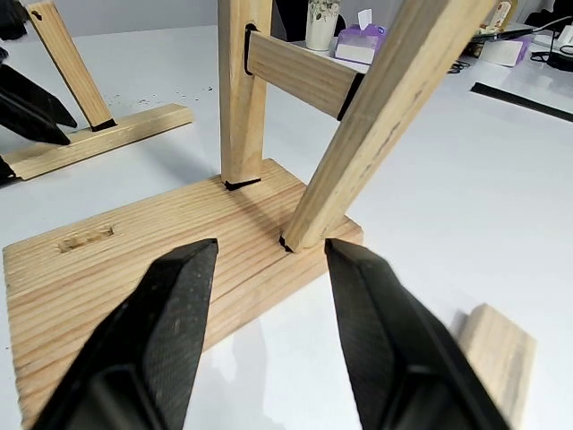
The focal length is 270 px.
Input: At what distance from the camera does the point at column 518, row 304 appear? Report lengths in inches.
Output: 8.0 in
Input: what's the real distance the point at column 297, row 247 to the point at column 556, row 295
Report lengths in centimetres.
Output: 20.6 cm
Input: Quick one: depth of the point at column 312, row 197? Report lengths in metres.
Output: 0.163 m
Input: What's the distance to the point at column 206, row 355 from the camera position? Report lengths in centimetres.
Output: 16.4 cm
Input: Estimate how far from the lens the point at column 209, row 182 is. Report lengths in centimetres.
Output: 24.1 cm
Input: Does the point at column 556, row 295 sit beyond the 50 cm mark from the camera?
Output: No
